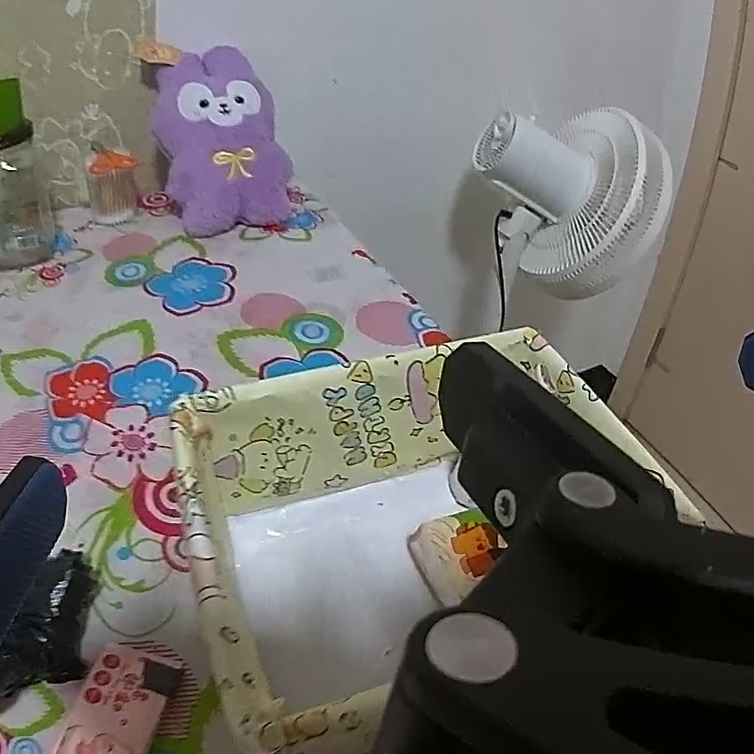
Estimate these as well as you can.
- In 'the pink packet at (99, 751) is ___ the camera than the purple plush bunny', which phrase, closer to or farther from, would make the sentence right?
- Closer to.
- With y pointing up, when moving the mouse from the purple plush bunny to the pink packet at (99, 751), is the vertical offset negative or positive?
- Negative.
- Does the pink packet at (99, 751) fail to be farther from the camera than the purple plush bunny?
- Yes.
